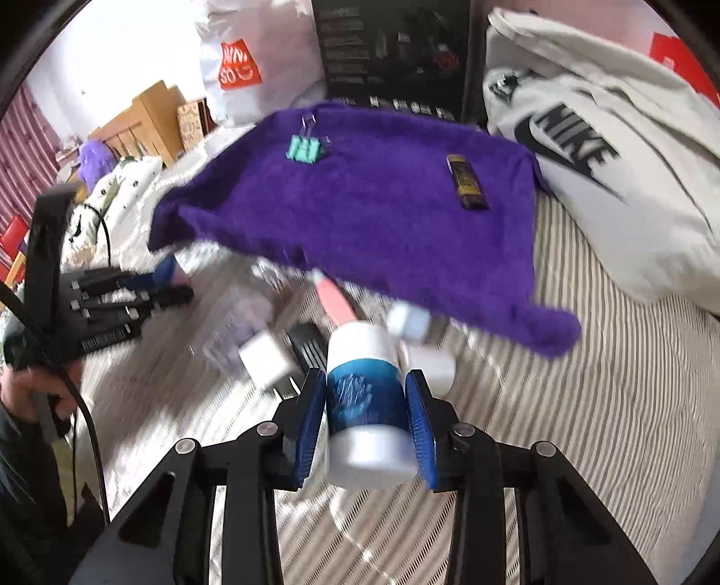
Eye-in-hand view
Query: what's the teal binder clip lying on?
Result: the purple cloth
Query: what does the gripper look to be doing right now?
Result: It's picking up or moving a bottle from a cluster of small items.
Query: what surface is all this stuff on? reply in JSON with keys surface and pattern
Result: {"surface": "fabric cover", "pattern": "striped"}
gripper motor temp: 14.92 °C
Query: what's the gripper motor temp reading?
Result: 14.92 °C
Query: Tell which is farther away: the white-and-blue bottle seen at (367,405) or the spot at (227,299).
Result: The spot at (227,299).
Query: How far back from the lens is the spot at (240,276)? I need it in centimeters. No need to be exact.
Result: 22 centimeters.
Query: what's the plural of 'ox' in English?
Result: oxen
